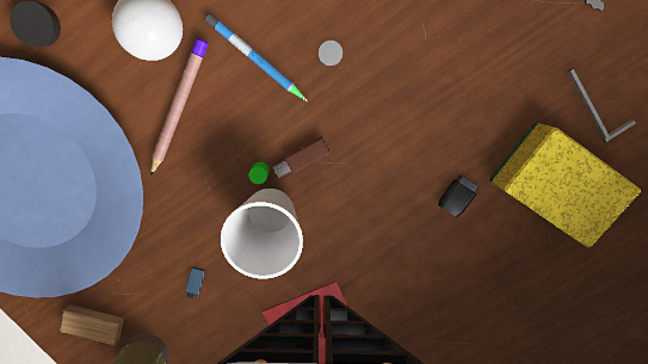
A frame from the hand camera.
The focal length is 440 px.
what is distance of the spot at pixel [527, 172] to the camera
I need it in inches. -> 16.0
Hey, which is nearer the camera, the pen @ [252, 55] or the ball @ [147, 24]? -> ball
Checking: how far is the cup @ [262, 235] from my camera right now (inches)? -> 17.4
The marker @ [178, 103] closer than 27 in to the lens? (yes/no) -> yes
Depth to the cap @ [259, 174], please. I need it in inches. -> 16.4
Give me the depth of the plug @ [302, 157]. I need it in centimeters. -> 42.0
